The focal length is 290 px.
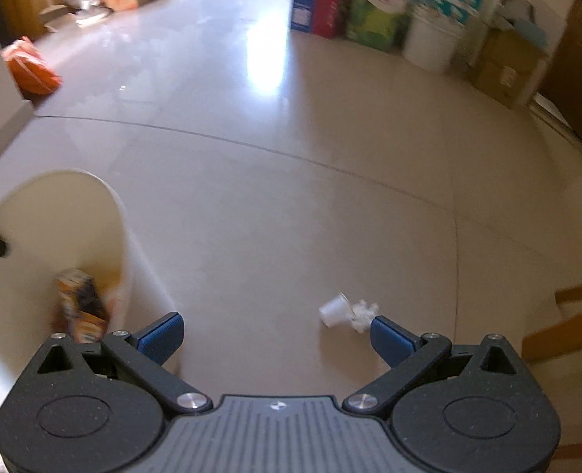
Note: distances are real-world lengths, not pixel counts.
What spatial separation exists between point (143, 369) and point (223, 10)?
1513 millimetres

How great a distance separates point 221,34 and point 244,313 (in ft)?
3.291

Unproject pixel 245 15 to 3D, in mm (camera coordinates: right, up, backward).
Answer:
(-195, 999, -1001)

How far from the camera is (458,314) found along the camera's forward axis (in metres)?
0.429

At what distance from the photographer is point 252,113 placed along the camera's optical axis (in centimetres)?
62.2

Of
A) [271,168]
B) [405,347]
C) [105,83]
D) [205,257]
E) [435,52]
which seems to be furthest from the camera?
[435,52]

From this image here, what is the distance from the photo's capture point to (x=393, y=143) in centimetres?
61.2

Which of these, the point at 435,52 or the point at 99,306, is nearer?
the point at 99,306

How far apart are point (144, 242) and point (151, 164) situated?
0.179 metres

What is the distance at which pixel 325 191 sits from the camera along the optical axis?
1.724 feet

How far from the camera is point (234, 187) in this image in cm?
51.3

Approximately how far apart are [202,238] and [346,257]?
0.783ft

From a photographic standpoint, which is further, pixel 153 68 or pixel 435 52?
pixel 435 52

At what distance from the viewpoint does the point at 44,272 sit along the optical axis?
0.267 metres

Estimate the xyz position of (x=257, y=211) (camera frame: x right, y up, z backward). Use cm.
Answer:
(-5.7, 4.2, -49.3)

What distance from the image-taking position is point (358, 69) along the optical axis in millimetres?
784

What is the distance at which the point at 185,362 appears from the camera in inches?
14.29

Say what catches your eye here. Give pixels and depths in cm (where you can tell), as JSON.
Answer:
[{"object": "bin", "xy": [54, 216], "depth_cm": 24.4}, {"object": "orange bag", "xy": [31, 68]}, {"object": "floor", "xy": [288, 216], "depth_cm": 49.4}]
